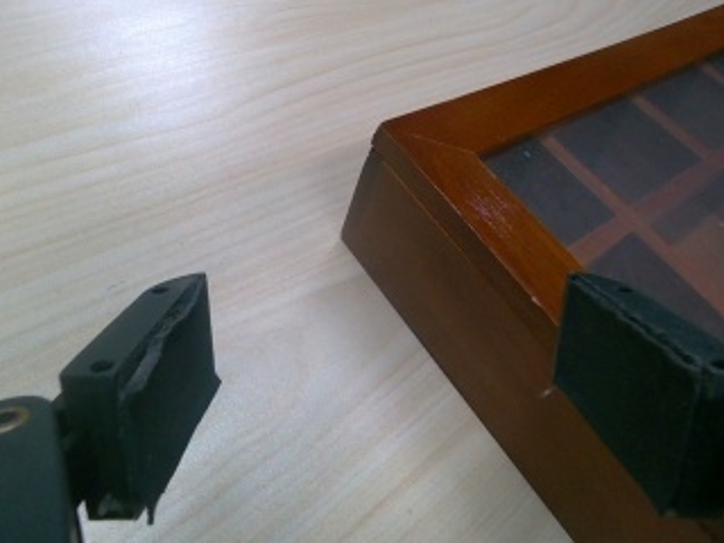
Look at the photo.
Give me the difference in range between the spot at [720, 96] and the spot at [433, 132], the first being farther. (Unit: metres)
around 0.074 m
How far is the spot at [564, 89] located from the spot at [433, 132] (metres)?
around 0.071 m
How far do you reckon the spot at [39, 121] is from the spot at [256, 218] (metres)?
around 0.101 m
